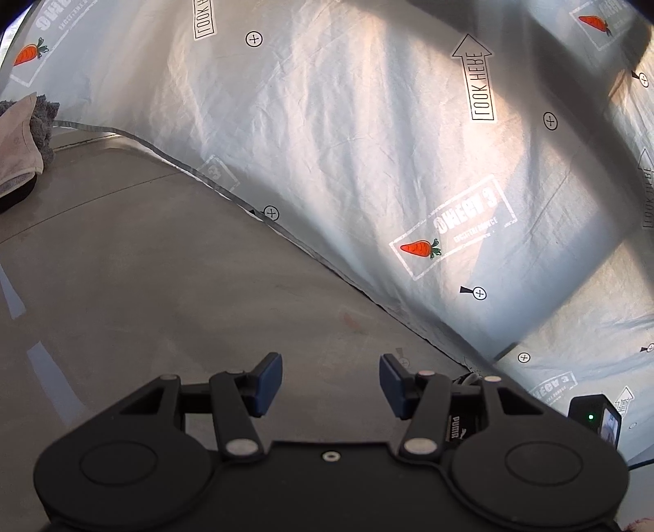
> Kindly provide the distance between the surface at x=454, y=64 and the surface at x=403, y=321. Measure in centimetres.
43.4 centimetres or so.
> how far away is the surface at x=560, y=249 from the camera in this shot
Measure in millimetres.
Roughly 412 millimetres.
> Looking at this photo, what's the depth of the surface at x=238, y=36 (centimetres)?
Close to 35.9 centimetres.
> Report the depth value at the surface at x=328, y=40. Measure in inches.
The camera is 14.7 inches from the surface at x=328, y=40.
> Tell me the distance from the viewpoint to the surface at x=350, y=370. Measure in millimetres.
Roughly 367 millimetres from the viewpoint.
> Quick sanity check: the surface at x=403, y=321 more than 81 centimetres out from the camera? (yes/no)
No.
